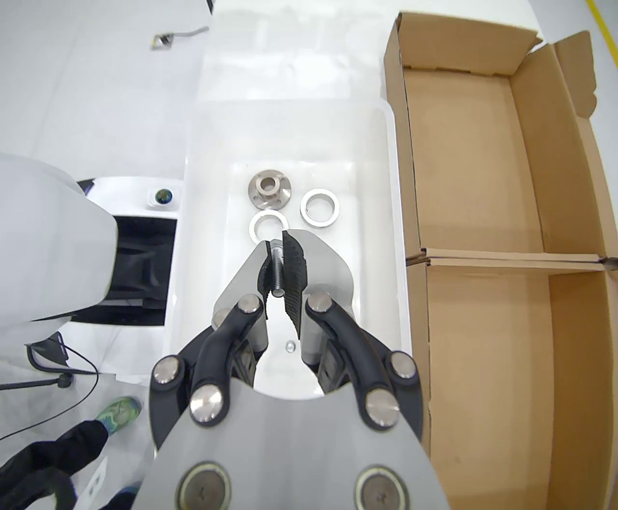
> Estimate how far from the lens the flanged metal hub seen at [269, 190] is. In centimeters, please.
29.8 centimeters.
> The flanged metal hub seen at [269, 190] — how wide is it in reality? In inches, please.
2.2 inches.
